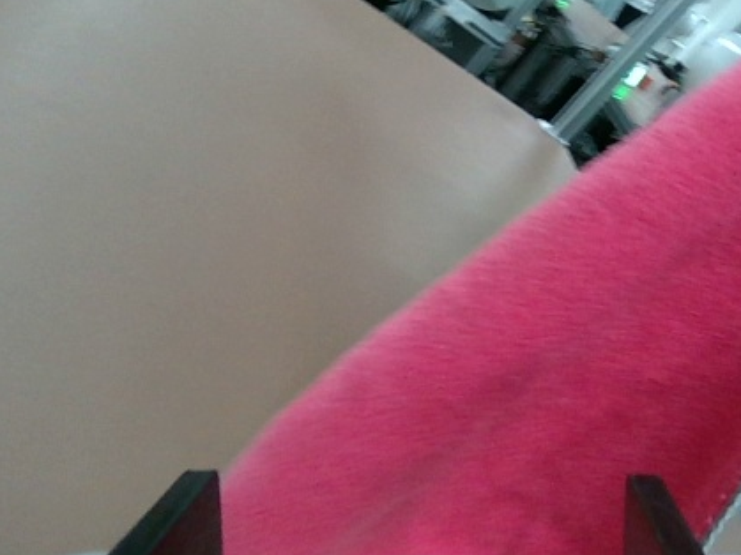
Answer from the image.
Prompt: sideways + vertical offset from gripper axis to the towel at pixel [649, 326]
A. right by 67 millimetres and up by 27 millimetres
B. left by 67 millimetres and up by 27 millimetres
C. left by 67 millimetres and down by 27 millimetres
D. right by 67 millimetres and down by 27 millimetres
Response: A

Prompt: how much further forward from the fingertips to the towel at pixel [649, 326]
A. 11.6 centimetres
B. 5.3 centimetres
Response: B

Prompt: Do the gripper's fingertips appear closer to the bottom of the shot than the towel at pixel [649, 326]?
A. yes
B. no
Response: A

